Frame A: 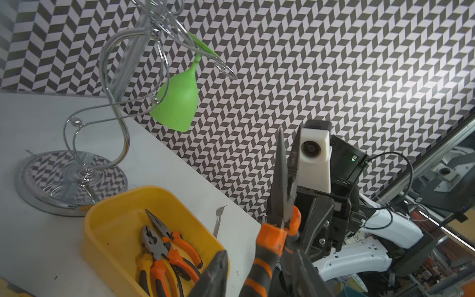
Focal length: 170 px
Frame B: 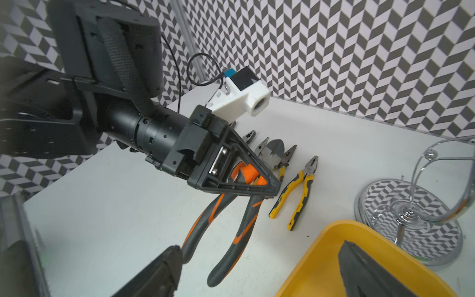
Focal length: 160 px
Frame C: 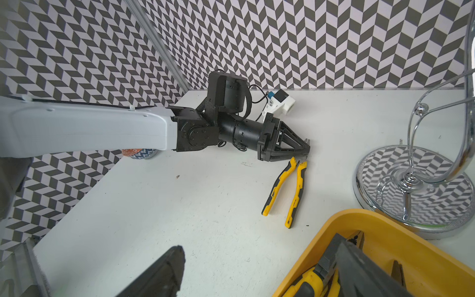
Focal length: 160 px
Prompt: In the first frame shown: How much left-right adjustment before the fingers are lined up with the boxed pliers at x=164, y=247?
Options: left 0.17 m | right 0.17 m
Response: left 0.17 m

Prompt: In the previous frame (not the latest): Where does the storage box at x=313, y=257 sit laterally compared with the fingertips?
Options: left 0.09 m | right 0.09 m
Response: right 0.09 m

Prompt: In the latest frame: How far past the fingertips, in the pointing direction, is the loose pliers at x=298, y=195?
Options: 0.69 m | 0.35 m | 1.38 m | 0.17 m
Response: 0.17 m

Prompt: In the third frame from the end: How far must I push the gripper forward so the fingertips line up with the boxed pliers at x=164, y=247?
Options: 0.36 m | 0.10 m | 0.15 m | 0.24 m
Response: 0.15 m

